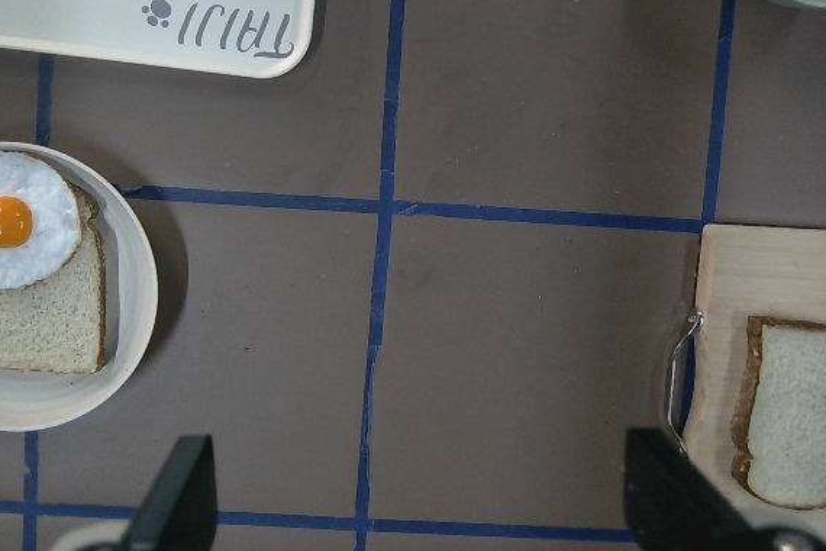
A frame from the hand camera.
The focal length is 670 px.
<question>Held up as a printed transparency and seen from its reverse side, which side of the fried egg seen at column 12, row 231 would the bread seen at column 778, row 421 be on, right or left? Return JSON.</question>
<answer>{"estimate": "left"}</answer>
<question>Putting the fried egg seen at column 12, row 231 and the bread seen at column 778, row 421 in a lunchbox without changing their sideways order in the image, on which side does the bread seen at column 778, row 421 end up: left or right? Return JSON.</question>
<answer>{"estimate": "right"}</answer>
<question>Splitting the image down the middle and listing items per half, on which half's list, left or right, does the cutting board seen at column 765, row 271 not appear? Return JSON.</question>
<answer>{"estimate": "left"}</answer>
